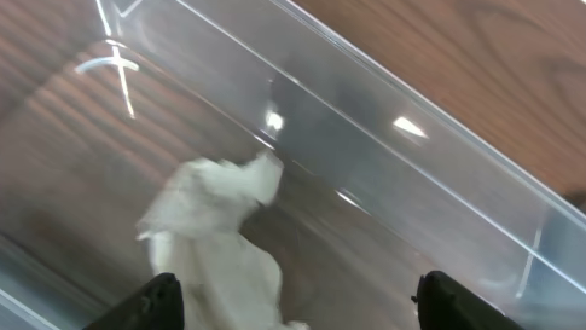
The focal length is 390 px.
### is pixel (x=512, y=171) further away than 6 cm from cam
Yes

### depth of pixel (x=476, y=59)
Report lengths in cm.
29.7 cm.

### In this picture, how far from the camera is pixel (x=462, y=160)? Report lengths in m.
Its depth is about 0.153 m.

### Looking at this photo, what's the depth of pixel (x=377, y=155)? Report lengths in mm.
Approximately 183 mm.

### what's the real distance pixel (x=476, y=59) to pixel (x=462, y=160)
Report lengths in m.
Estimated: 0.180 m.

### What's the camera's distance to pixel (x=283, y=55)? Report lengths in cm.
15.9 cm or so.

